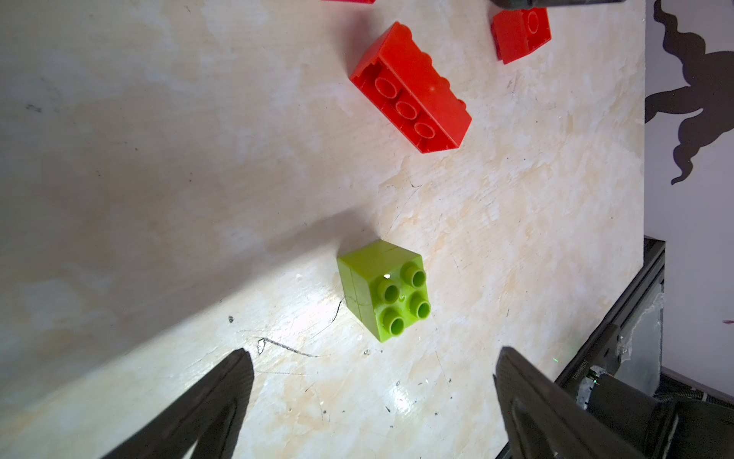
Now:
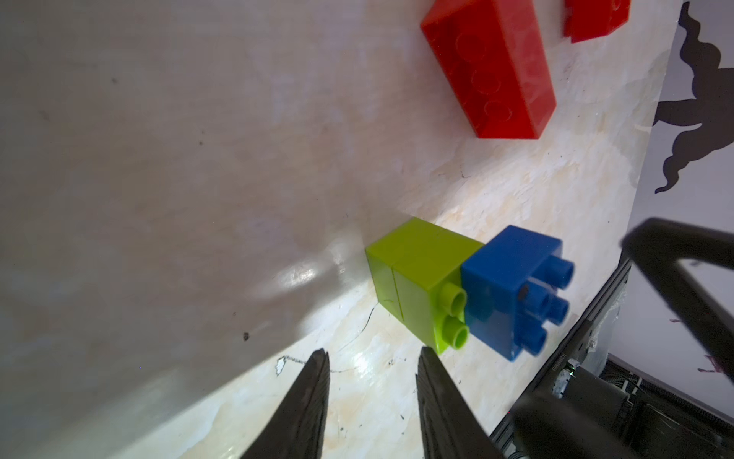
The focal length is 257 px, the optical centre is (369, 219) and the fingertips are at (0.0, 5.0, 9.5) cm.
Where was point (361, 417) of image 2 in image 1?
[343, 403]
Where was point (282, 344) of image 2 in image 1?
[261, 328]
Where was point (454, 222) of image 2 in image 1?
[411, 225]
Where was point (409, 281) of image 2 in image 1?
[358, 275]
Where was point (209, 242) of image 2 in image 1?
[199, 247]
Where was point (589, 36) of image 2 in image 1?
[516, 57]
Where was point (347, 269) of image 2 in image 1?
[311, 267]
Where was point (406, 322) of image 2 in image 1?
[361, 314]
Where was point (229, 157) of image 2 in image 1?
[209, 188]
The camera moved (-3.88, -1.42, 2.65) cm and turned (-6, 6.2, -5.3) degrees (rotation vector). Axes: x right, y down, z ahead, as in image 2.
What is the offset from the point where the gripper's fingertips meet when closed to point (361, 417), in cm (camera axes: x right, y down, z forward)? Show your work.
In image 1: (343, 403)
Lens distortion: small
Corrected for the turn = (343, 403) rotated by (6, -6.2, 5.3) degrees = (302, 364)
Shift in x = 302 - 361 = -59 px
Pixels from centre = 302 - 369 = -67 px
Depth = (focal length × move right - pixels from centre × move ahead) / shift = (257 × (-3.88) - (-67) × 2.65) / (-59) = (-997.16 - (-177.55)) / (-59) = -819.61 / (-59) = 13.9 cm
Right of the camera ≈ -0.5 cm
Down from the camera ≈ 10.0 cm
From the fingertips = (right, down, depth) - fingertips = (-0.5, 10.0, 13.9) - (0.0, 5.0, 9.5) = (-0.5, 5.0, 4.4) cm
Would the fingertips close on that exact spot? no
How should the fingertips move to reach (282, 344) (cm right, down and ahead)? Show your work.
In image 1: (261, 328)
Lens distortion: small
Corrected for the turn = (261, 328) rotated by (6, -6.2, 5.3) degrees = (223, 291)
Shift in x = 223 - 282 = -59 px
Pixels from centre = 223 - 369 = -146 px
Depth = (focal length × move right - pixels from centre × move ahead) / shift = (257 × (-3.88) - (-146) × 2.65) / (-59) = (-997.16 - (-386.9)) / (-59) = -610.26 / (-59) = 10.3 cm
Right of the camera ≈ -3.5 cm
Down from the camera ≈ 4.7 cm
From the fingertips = (right, down, depth) - fingertips = (-3.5, 4.7, 10.3) - (0.0, 5.0, 9.5) = (-3.5, -0.3, 0.8) cm
Would the fingertips close on that exact spot? maybe
